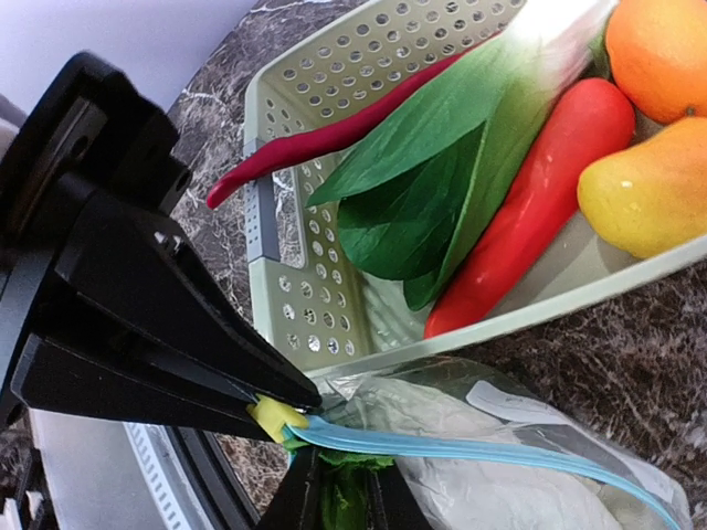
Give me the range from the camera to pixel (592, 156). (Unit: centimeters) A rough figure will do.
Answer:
Roughly 15 centimeters
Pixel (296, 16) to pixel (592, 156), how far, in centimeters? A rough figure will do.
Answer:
Roughly 40 centimeters
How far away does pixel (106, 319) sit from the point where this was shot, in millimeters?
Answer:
Roughly 87 millimeters
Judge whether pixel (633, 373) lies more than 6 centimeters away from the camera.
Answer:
Yep
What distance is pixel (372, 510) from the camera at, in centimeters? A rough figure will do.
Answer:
Roughly 6 centimeters
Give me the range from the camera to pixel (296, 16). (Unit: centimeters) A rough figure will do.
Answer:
Roughly 40 centimeters
